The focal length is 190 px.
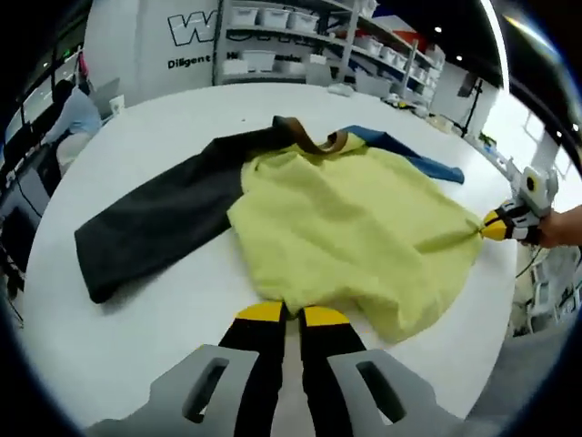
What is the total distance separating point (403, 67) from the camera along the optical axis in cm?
224.2

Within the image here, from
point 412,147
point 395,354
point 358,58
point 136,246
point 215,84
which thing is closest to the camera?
point 395,354

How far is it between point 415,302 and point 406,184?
0.202 metres

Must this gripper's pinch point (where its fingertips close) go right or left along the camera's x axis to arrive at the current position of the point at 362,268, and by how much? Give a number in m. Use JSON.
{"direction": "right", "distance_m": 0.056}

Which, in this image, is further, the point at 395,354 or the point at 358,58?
the point at 358,58

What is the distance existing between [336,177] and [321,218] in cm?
9.7

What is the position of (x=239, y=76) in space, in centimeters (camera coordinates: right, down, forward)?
(-55.5, -141.1, 150.6)

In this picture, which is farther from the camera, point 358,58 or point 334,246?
point 358,58

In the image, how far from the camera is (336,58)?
2.216 metres

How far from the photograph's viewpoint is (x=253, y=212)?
16.9cm

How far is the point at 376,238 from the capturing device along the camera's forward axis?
158mm

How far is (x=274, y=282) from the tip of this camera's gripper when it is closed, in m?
0.014

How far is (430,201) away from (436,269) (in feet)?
0.392

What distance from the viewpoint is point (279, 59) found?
199.0cm

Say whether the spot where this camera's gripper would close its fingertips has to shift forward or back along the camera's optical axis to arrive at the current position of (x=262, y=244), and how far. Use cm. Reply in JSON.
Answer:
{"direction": "forward", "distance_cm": 2.3}

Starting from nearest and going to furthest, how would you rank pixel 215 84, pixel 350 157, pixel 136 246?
pixel 136 246, pixel 350 157, pixel 215 84

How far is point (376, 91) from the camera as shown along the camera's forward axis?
4.032ft

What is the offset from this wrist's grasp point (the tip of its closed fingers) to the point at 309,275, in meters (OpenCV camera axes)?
(0.013, -0.010, 0.007)

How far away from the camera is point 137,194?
16.5 centimetres

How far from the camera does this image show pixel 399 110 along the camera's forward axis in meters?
0.933

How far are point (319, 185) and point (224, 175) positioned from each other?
4.66 inches

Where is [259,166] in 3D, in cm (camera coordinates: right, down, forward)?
(-4.2, -6.2, 22.4)

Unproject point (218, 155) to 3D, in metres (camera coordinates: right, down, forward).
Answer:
(-0.096, -0.079, 0.222)

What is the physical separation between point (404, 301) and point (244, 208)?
0.518 feet

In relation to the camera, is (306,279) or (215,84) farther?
(215,84)

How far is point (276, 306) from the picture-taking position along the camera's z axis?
10.1 centimetres

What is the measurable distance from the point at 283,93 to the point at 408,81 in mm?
4275
